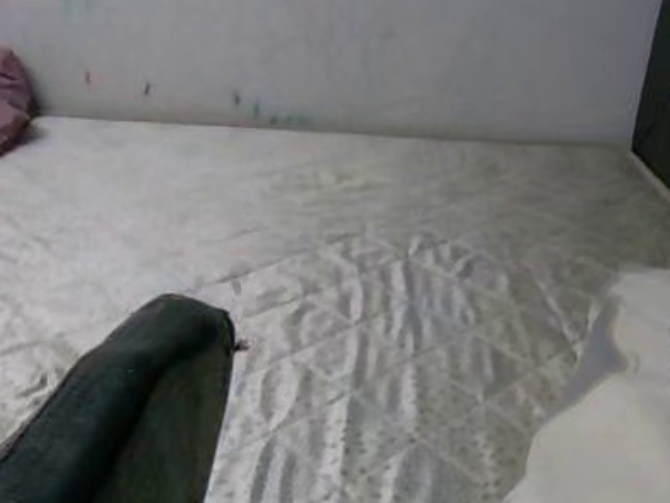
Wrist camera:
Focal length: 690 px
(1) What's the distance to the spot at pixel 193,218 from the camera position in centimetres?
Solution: 108.2
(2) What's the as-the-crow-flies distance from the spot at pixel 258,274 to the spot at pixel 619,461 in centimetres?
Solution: 58.1
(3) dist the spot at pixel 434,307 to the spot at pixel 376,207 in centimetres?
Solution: 29.7
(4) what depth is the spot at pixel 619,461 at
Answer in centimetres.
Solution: 44.2
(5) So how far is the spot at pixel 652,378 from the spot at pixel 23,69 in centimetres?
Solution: 134.9
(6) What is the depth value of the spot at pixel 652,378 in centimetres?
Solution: 50.5
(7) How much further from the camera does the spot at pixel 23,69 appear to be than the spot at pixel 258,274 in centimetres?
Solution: 51.5
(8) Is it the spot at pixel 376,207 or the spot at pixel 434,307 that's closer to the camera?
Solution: spot at pixel 434,307
